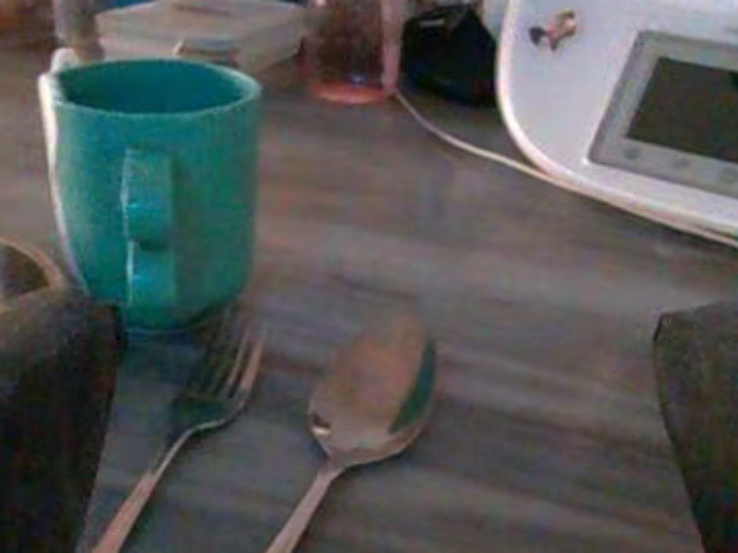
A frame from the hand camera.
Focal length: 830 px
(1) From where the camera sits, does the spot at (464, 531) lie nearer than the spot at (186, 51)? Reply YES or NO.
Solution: YES
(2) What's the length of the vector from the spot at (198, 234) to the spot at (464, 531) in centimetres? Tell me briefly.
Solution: It comes to 13 cm.
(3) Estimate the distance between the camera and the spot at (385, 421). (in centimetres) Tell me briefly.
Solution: Maybe 27 cm.
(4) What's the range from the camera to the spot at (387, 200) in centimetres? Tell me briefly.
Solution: Estimated at 45 cm.
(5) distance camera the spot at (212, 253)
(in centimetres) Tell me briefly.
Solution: Approximately 29 cm.
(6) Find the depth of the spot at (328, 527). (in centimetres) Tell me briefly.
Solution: Maybe 23 cm.
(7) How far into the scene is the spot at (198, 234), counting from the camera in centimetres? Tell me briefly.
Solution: The spot at (198, 234) sits about 28 cm away.
